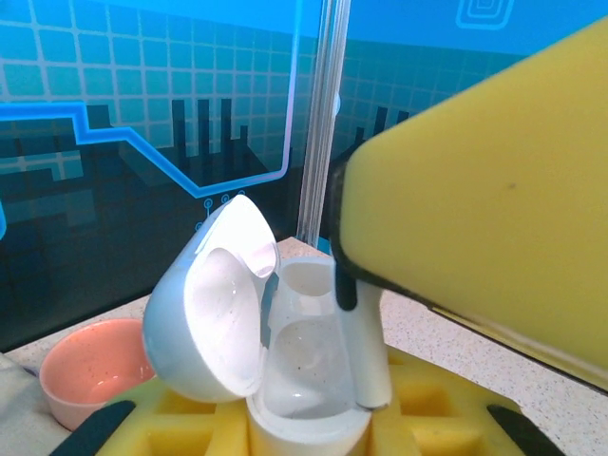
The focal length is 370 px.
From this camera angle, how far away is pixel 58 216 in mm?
457

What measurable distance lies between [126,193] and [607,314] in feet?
1.839

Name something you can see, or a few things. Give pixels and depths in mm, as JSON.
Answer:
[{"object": "charging case", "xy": [290, 418], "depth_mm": 58}]

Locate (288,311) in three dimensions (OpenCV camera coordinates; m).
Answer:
(-0.003, 0.018, 0.081)

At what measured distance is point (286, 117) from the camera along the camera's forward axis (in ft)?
2.307

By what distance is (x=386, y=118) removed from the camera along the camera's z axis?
0.679 metres

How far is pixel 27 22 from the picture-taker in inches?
14.73

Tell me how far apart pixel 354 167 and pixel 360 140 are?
0.707 metres

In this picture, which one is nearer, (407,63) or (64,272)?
(64,272)

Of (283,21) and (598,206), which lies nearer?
(598,206)

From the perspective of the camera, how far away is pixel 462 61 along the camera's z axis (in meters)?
0.572

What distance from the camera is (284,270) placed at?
95 millimetres

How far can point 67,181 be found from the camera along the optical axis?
452mm

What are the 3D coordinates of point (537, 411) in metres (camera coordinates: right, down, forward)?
(0.292, 0.231, 0.458)

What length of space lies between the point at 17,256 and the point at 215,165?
0.298 m

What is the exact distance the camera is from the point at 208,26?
0.522 m

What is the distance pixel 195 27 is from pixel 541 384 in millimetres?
685

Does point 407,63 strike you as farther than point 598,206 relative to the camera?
Yes
